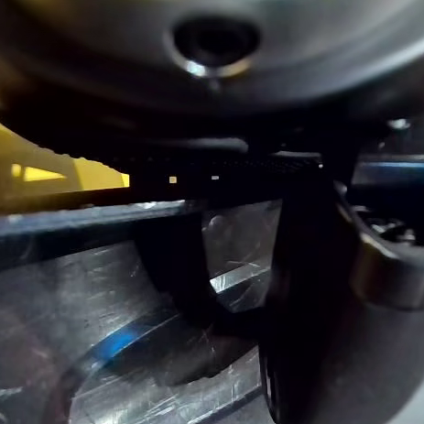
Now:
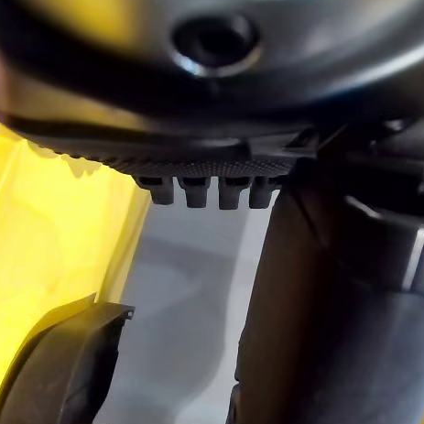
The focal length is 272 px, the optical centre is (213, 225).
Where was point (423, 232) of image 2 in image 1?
moved
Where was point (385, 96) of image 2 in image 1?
on the gripper
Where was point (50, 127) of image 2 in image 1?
on the gripper
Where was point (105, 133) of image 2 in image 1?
on the gripper
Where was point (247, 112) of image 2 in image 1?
on the gripper
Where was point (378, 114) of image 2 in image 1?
on the gripper
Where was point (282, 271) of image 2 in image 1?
on the gripper
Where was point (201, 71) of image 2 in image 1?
moved
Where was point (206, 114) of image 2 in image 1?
on the gripper
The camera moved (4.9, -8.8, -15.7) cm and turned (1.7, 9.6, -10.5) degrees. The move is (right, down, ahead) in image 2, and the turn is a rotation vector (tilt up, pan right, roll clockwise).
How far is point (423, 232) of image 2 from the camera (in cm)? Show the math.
In image 1: it moved, so can't triangulate
Depth ≈ 4.4 cm
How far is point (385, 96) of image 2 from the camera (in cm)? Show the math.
In image 1: it moves with the camera, so can't triangulate
Depth ≈ 4.5 cm
